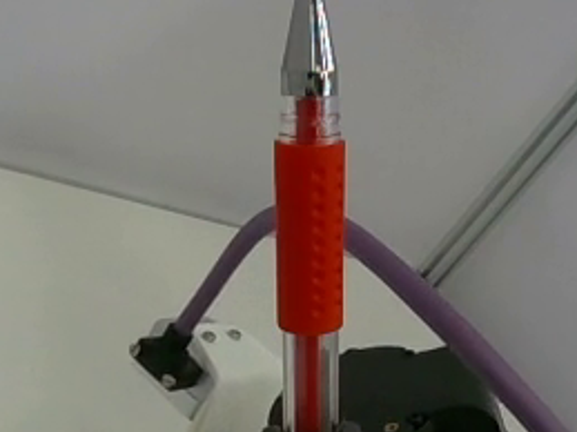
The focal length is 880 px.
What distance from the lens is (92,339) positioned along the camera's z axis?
1.997ft

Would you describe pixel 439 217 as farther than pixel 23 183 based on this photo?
Yes

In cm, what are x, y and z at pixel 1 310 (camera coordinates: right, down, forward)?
(-18.9, 6.3, 57.9)

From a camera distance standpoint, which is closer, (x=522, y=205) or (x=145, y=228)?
(x=145, y=228)

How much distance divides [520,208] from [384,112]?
25.5 centimetres

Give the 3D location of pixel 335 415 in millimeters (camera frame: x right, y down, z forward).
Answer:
(8, 32, 138)

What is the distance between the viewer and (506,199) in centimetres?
107.3

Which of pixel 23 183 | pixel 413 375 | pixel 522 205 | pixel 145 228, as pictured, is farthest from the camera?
pixel 522 205

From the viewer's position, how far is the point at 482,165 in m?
1.041

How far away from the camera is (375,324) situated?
893 mm

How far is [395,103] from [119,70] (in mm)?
299

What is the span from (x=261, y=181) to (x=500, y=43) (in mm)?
283

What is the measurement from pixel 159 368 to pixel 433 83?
650mm

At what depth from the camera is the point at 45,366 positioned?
56.0 cm

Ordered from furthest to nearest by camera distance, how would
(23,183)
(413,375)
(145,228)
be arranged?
(145,228) > (23,183) > (413,375)

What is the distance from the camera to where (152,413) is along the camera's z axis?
58.3 cm

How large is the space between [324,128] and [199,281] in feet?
2.096

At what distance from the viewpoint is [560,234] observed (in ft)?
3.342

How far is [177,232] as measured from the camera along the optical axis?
0.807 meters

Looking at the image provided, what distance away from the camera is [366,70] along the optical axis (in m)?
0.870

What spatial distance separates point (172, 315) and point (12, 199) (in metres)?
0.154

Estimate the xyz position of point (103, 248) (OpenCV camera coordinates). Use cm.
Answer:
(-14.9, 2.7, 71.5)
